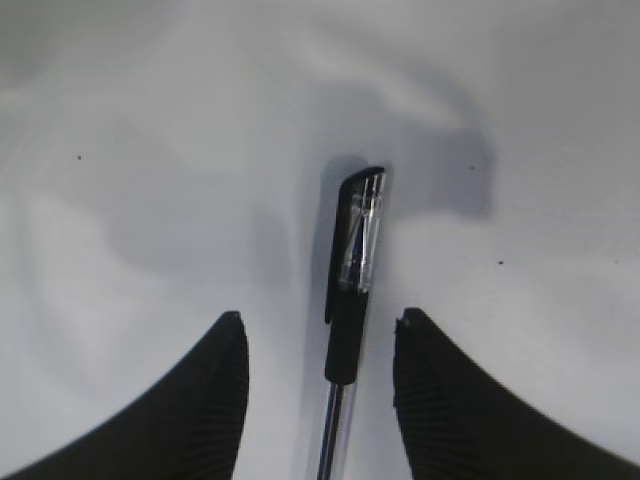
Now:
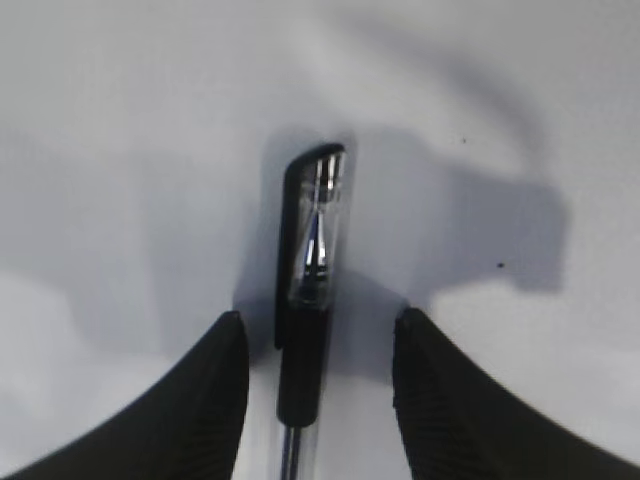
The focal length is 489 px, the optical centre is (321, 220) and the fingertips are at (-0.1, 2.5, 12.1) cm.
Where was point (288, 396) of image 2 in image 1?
[334, 360]
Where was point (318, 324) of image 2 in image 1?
[360, 304]
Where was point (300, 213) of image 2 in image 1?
[351, 217]
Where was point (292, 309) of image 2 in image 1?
[341, 290]
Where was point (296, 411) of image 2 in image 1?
[341, 369]
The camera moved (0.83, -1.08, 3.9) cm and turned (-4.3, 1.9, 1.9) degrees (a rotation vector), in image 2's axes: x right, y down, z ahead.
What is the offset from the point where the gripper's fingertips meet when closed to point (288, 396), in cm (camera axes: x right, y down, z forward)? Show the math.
In image 1: (334, 360)
Lens distortion: small
Corrected for the turn = (334, 360) rotated by (4.3, -1.9, -1.9) degrees = (322, 321)
Shift in y = 321 − 396 = -75 px
Pixels from centre = 321 − 220 = 101 px
Depth = (focal length × move down − pixels from centre × move ahead) / shift = (489 × (-1.08) − 101 × 3.9) / (-75) = (-528.12 − 393.9) / (-75) = -922.02 / (-75) = 12.3 cm
Right of the camera = (x − centre x) × depth / focal length = (288 − 321) × 12.3 / 489 = -0.8 cm
Down from the camera = (y − centre y) × depth / focal length = (396 − 220) × 12.3 / 489 = 4.4 cm
Offset = (right, down, depth) − fingertips = (-0.8, 4.4, 12.3) − (-0.1, 2.5, 12.1) = (-0.7, 1.9, 0.2) cm
Is that point where the fingertips would close? maybe
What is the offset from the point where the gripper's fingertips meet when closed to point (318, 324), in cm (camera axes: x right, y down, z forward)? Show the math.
In image 1: (360, 304)
Lens distortion: small
Corrected for the turn = (360, 304) rotated by (4.3, -1.9, -1.9) degrees = (346, 265)
Shift in y = 265 − 324 = -59 px
Pixels from centre = 265 − 220 = 45 px
Depth = (focal length × move down − pixels from centre × move ahead) / shift = (489 × (-1.08) − 45 × 3.9) / (-59) = (-528.12 − 175.5) / (-59) = -703.62 / (-59) = 11.9 cm
Right of the camera = (x − centre x) × depth / focal length = (318 − 321) × 11.9 / 489 = -0.1 cm
Down from the camera = (y − centre y) × depth / focal length = (324 − 220) × 11.9 / 489 = 2.5 cm
Offset = (right, down, depth) − fingertips = (-0.1, 2.5, 11.9) − (-0.1, 2.5, 12.1) = (0.0, 0.0, -0.2) cm
Is that point where the fingertips would close? yes
